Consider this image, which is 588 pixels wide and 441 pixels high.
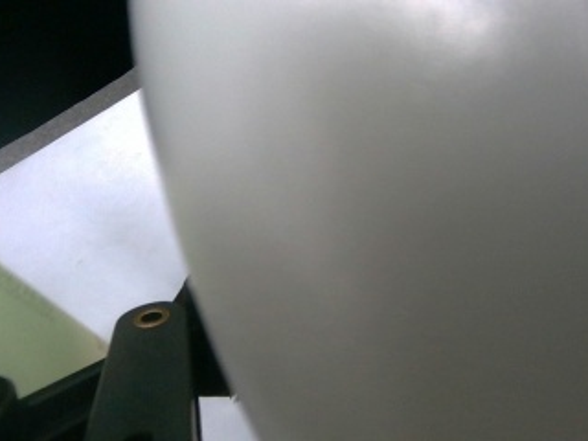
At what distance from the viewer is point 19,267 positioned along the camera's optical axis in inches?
13.94

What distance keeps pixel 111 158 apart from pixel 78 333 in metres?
0.241

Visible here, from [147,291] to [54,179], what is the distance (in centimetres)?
17.2

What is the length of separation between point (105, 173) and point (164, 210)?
83mm

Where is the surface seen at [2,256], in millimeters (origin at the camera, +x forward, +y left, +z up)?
(362, 250, -31)

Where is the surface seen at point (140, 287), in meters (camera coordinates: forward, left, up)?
(0.335, 0.124, -0.054)

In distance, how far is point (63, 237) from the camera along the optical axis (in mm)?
369

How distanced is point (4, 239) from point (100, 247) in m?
0.088

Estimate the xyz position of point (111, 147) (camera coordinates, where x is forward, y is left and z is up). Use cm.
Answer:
(43.1, 18.9, 7.6)

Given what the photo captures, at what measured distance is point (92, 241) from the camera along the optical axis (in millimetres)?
364

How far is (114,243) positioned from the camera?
362 millimetres

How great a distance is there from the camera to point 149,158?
0.418 metres

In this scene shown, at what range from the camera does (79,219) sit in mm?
379

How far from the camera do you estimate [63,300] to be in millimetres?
333

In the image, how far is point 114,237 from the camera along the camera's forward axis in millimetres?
365

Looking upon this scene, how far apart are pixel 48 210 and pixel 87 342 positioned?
0.204 metres

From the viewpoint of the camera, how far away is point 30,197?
0.399 meters
